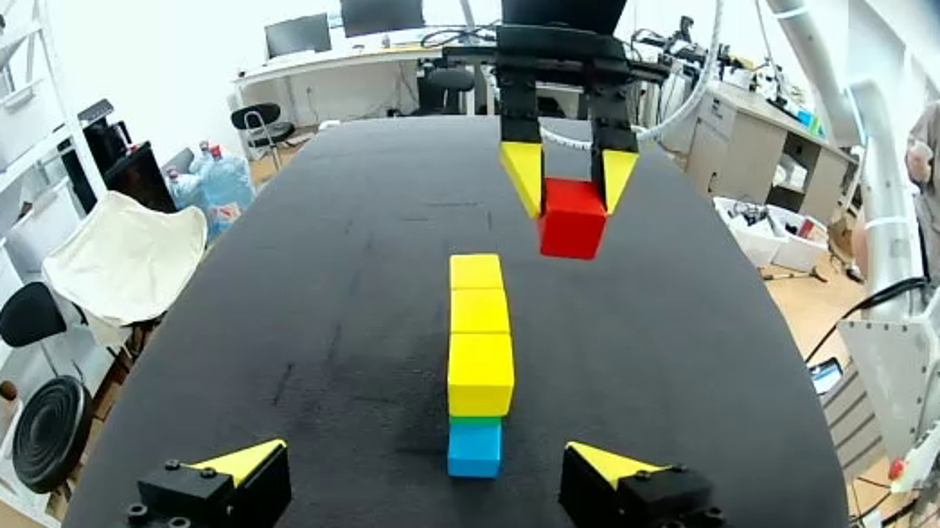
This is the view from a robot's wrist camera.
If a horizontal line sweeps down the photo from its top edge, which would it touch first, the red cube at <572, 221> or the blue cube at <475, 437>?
The red cube.
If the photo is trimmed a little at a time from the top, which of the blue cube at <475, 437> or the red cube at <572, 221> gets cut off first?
The red cube.
